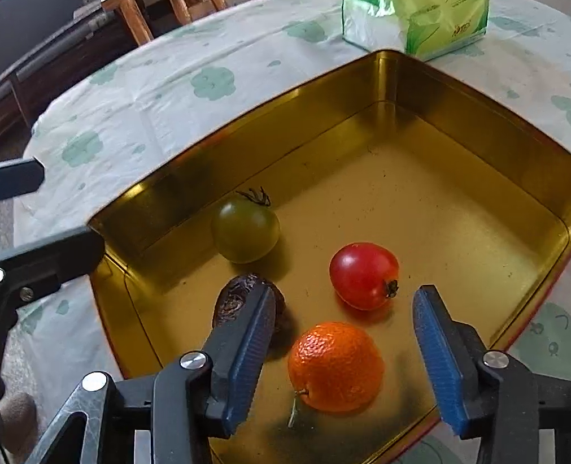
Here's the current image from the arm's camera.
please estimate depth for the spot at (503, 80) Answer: Around 9.8 in
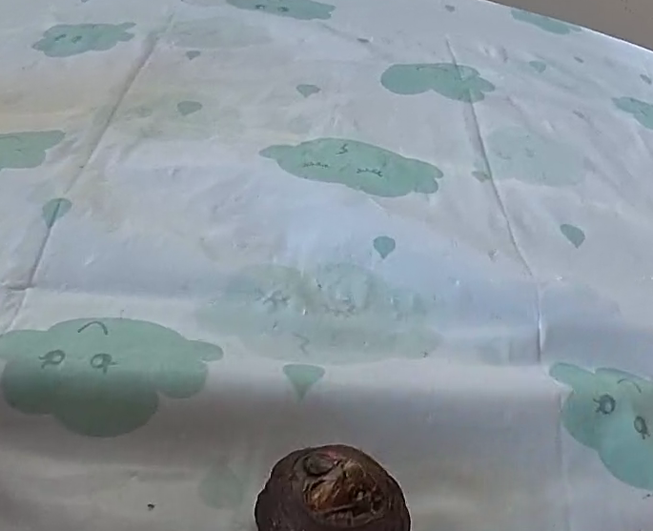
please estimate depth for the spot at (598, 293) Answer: Around 8.0 in
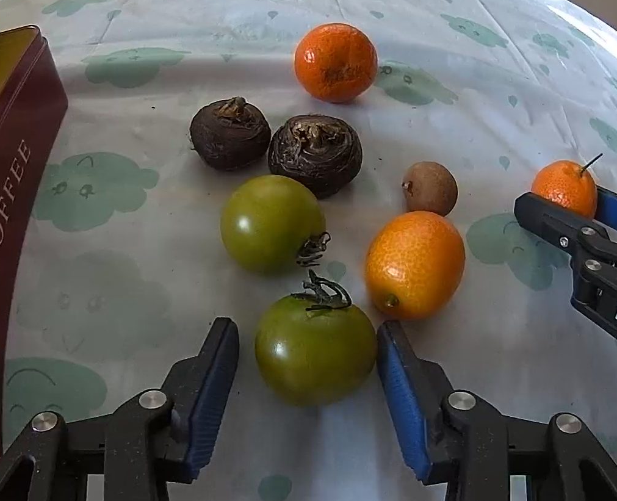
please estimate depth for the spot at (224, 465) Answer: Around 4.2 in
